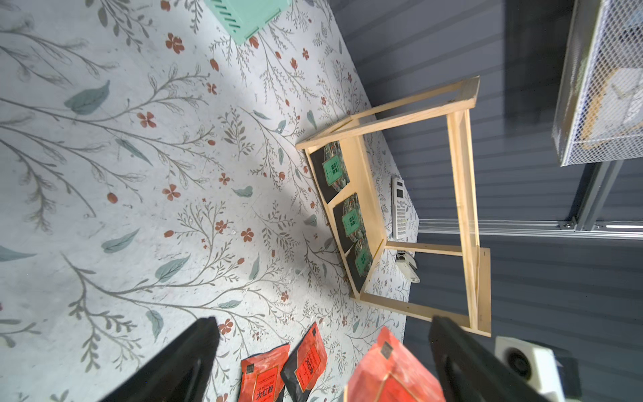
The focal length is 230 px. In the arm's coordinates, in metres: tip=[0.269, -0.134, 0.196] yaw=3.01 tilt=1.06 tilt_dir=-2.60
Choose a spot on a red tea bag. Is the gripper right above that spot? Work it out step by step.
Red tea bag: at (262, 384)
Spot straight below the gripper: (155, 275)
Gap right in the picture ≈ 0.120 m
Gap up in the picture ≈ -0.142 m
Picture right, in the arm's axes = (cos(yaw), sin(yaw)) = (cos(3.01), sin(3.01)) = (-0.991, 0.131)
Picture up, in the arm's axes = (-sin(yaw), cos(yaw)) = (-0.131, -0.991)
Move = gap right × picture right + gap up × picture up = 0.120 × (-0.991, 0.131) + (-0.142) × (-0.131, -0.991) = (-0.100, 0.156) m
Goal = tip + move = (0.269, -0.134) + (-0.100, 0.156) = (0.169, 0.022) m
Length of the move = √((-0.100)² + 0.156²) = 0.185 m
Lined up (within 0.02 m)? 0.185 ≥ 0.02, so no
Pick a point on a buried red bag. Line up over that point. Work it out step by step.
Buried red bag: at (304, 366)
Spot straight below the gripper: (155, 275)
Gap right in the picture ≈ 0.198 m
Gap up in the picture ≈ -0.156 m
Picture right, in the arm's axes = (cos(yaw), sin(yaw)) = (cos(3.01), sin(3.01)) = (-0.991, 0.131)
Picture up, in the arm's axes = (-sin(yaw), cos(yaw)) = (-0.131, -0.991)
Move = gap right × picture right + gap up × picture up = 0.198 × (-0.991, 0.131) + (-0.156) × (-0.131, -0.991) = (-0.176, 0.181) m
Goal = tip + move = (0.269, -0.134) + (-0.176, 0.181) = (0.093, 0.047) m
Length of the move = √((-0.176)² + 0.181²) = 0.252 m
Lined up before the move (within 0.02 m)? 0.252 ≥ 0.02, so no
